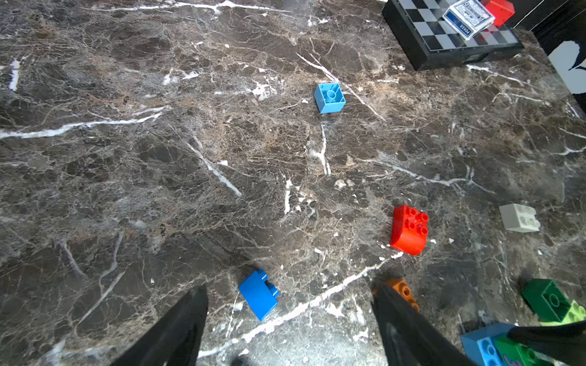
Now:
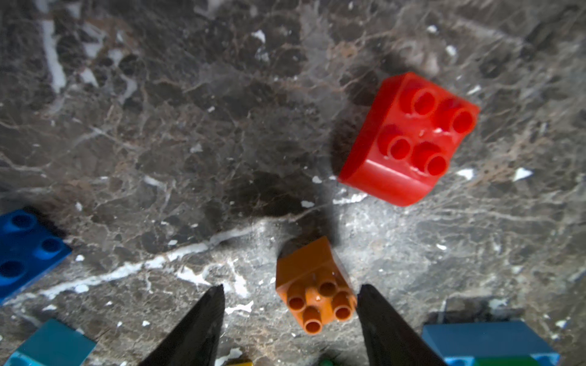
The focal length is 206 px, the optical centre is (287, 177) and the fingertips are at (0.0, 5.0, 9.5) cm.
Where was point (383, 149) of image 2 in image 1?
[407, 227]
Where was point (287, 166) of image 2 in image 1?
[370, 241]
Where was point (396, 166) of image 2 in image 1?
[412, 233]
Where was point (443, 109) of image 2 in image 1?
[418, 214]
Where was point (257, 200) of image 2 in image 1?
[361, 258]
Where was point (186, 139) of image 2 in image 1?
[332, 231]
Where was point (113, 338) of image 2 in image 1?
out of view
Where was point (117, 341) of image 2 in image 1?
out of view
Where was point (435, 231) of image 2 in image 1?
[435, 269]
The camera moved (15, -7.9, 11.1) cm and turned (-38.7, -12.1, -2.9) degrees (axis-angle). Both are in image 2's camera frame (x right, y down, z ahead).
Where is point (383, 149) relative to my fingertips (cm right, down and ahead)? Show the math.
In image 1: (407, 227)
Lens distortion: small
With the camera's turn undone = (407, 227) rotated by (38.7, 12.1, 2.9) degrees = (487, 86)
Shift in x = 487 − 383 = 104 px
Pixels from centre = 487 − 287 = 200 px
Depth = (focal length × move right − pixels from centre × move ahead) / shift = (206 × 15 − 200 × 11.1) / 104 = (3090 − 2220) / 104 = 870 / 104 = 8.4 cm
Right of the camera = (x − centre x) × depth / focal length = (383 − 287) × 8.4 / 206 = 3.9 cm
Down from the camera = (y − centre y) × depth / focal length = (149 − 177) × 8.4 / 206 = -1.1 cm
From the fingertips = (right, down, depth) − fingertips = (3.9, -1.1, 8.4) − (0.0, 5.0, 9.5) = (3.9, -6.1, -1.1) cm
Between the fingers? no
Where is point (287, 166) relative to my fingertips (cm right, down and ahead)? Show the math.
In image 1: (370, 241)
Lens distortion: small
With the camera's turn undone = (370, 241) rotated by (38.7, 12.1, 2.9) degrees = (430, 101)
Shift in x = 430 − 287 = 143 px
Pixels from centre = 430 − 287 = 143 px
Depth = (focal length × move right − pixels from centre × move ahead) / shift = (206 × 15 − 143 × 11.1) / 143 = (3090 − 1587.3) / 143 = 1502.7 / 143 = 10.5 cm
Right of the camera = (x − centre x) × depth / focal length = (287 − 287) × 10.5 / 206 = 0.0 cm
Down from the camera = (y − centre y) × depth / focal length = (166 − 177) × 10.5 / 206 = -0.6 cm
From the fingertips = (right, down, depth) − fingertips = (0.0, -0.6, 10.5) − (0.0, 5.0, 9.5) = (0.0, -5.6, 1.0) cm
Between the fingers? no
